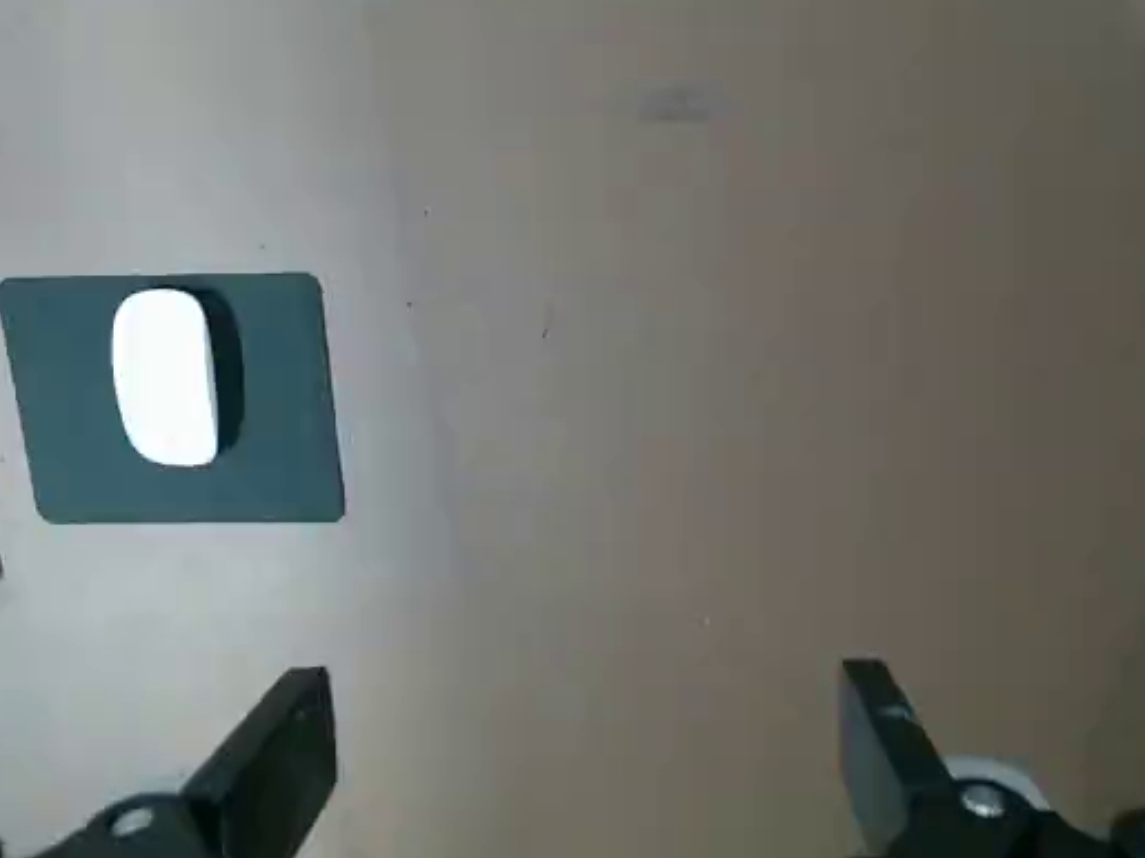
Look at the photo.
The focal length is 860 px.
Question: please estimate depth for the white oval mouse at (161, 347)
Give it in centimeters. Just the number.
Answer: 52.3

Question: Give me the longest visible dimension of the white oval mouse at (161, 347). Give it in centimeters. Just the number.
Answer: 11.1

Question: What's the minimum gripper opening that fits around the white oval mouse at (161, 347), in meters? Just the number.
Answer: 0.065

